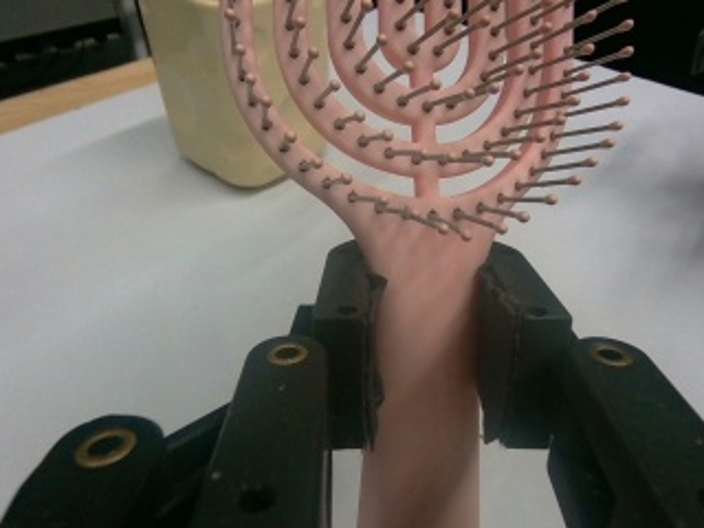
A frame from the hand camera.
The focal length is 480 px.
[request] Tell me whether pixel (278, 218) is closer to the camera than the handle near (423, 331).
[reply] No
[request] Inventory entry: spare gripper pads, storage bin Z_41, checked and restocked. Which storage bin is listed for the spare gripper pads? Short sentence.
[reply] The spare gripper pads are listed in storage bin Z_41.
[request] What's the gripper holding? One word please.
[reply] Hairbrush
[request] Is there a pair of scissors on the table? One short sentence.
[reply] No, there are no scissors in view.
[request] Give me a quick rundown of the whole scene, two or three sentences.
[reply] A dark two-jaw gripper has a pink vented hairbrush by its handle, bristle end up, over a white surface. Behind it is a pale yellow container with rounded corners. The background beyond the white surface is mostly dark, with a strip of wood-coloured edge at the left.
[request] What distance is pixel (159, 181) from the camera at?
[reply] 0.309 m
